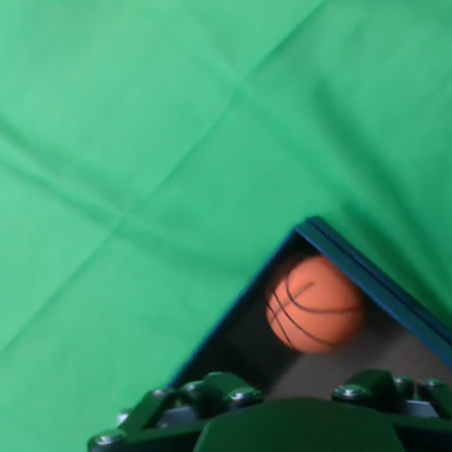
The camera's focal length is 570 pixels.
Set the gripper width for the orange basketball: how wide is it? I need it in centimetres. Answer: 5 cm.
